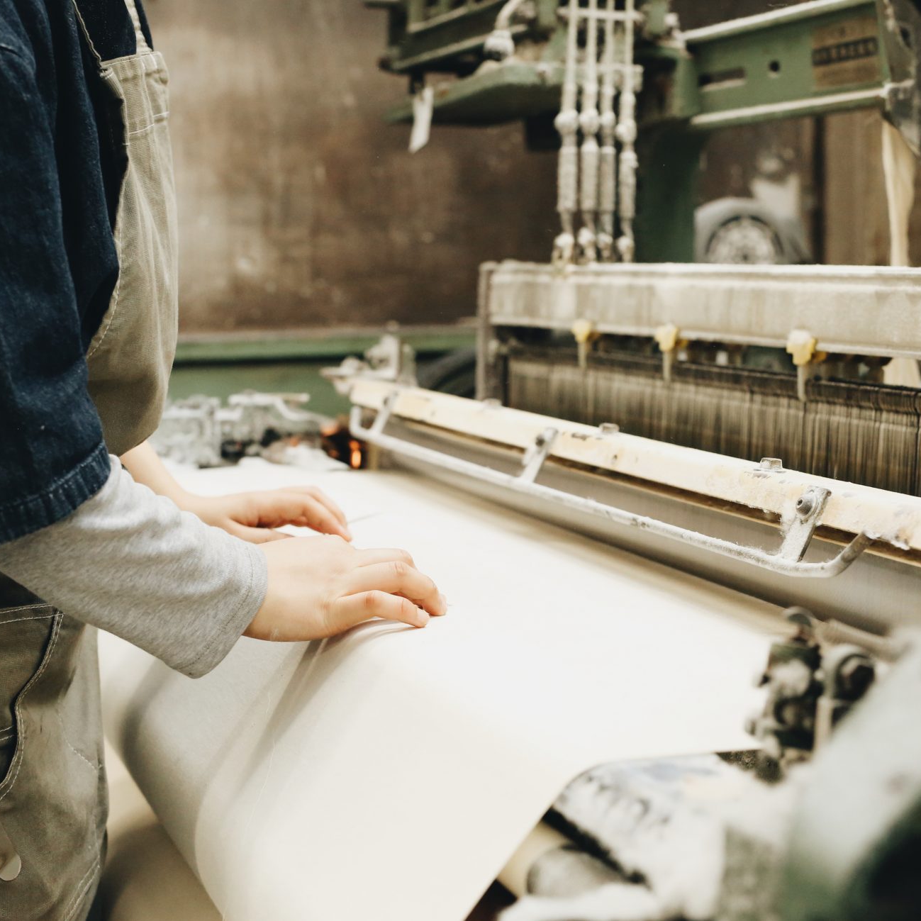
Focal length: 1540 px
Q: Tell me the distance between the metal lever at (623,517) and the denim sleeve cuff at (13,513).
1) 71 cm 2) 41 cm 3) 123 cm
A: 1) 71 cm
